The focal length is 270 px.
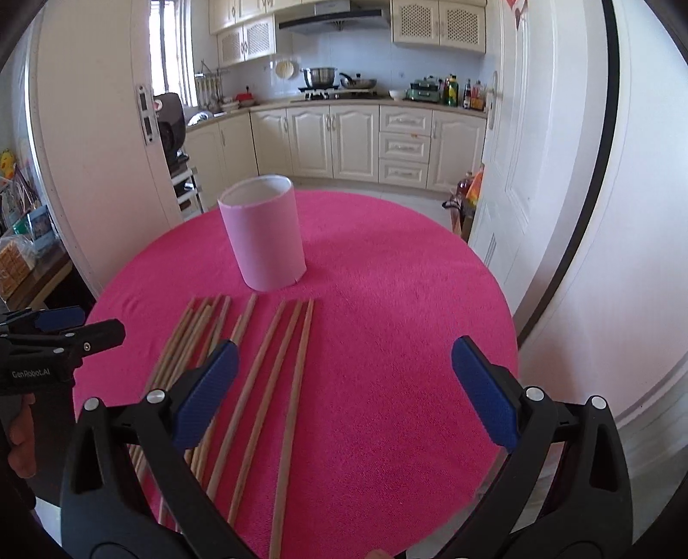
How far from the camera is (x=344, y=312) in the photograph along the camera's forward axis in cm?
26.7

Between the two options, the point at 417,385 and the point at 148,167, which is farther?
the point at 148,167

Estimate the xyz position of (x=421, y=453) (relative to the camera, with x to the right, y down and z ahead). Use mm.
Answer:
(55, 135, 152)

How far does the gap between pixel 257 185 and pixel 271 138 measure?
2267 mm

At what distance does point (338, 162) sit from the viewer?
2.155m

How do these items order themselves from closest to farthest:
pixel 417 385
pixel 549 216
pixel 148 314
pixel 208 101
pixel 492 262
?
pixel 417 385
pixel 148 314
pixel 549 216
pixel 492 262
pixel 208 101

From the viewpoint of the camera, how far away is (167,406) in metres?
0.060

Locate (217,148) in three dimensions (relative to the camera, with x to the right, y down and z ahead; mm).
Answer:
(-1044, -973, 1837)

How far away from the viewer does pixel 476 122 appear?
5.089 ft

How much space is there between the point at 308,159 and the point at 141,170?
1962 millimetres

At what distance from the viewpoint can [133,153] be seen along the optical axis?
1.232ft

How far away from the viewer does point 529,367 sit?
0.388m

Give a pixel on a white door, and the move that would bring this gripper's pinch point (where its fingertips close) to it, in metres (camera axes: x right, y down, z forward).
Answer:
(538, 172), offset (0.383, -0.226, 0.275)

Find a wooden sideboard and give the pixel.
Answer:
(30, 267)

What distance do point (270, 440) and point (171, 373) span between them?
0.387ft

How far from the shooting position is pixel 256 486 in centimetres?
13.2

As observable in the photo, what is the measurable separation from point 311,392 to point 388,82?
251.4 cm

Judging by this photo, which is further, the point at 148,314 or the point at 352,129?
the point at 352,129

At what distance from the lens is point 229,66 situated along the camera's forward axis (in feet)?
6.909
